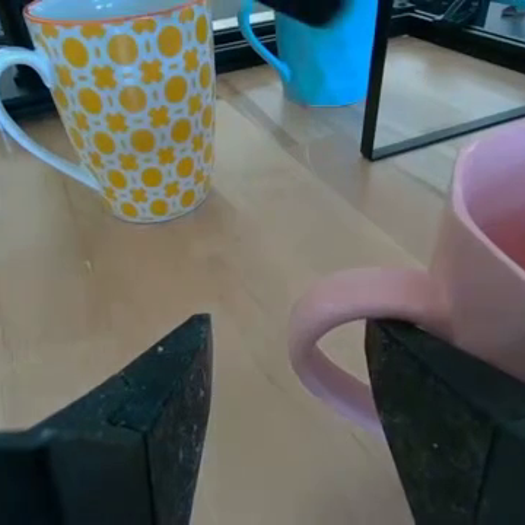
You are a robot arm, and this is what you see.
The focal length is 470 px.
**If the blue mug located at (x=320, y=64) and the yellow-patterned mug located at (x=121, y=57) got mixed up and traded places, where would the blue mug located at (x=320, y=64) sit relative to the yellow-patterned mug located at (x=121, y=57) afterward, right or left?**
left

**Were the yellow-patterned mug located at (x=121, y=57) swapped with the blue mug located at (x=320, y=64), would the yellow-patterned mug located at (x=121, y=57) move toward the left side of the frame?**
no

